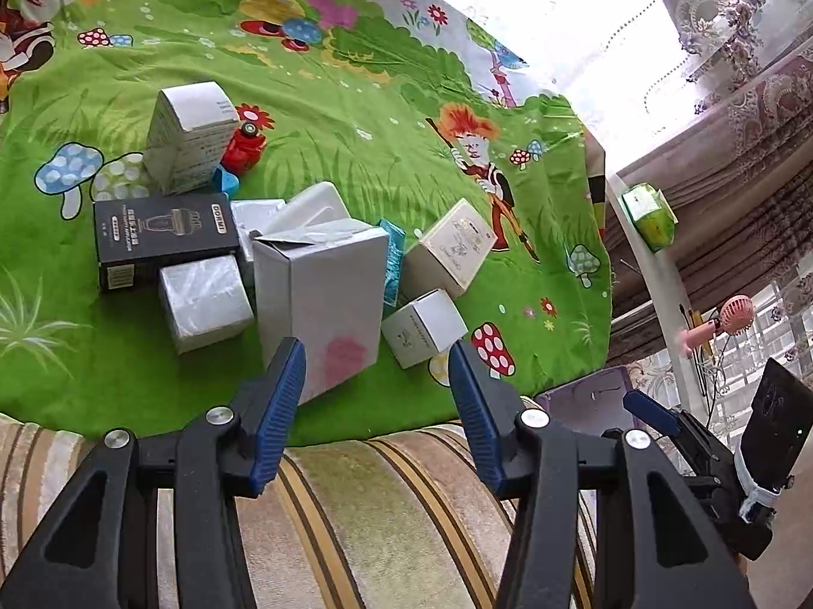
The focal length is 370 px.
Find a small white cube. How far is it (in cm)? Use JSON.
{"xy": [423, 336], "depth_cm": 24.0}
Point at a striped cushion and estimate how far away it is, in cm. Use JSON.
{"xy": [370, 505], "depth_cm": 14.3}
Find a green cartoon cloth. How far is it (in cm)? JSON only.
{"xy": [322, 126], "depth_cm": 35.2}
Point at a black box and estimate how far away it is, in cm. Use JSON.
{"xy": [165, 232], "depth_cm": 16.9}
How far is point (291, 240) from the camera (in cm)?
16.7
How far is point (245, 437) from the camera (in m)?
0.071
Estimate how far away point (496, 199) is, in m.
0.488
